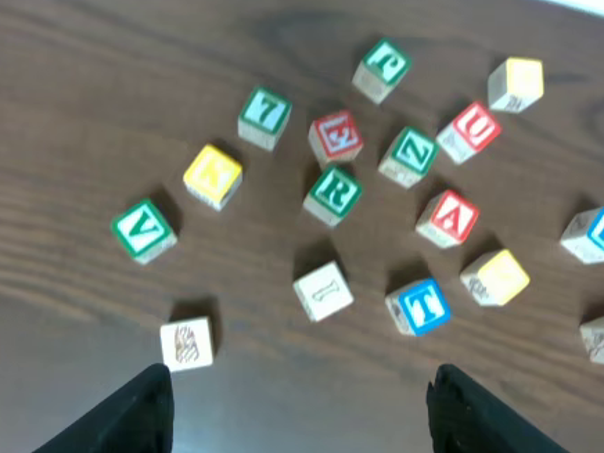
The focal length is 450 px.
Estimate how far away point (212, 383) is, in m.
0.32
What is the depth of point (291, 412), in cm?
31.8
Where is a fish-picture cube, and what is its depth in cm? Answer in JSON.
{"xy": [383, 69], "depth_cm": 33.9}
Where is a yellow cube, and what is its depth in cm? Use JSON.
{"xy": [214, 176], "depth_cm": 30.9}
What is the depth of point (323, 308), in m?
0.30
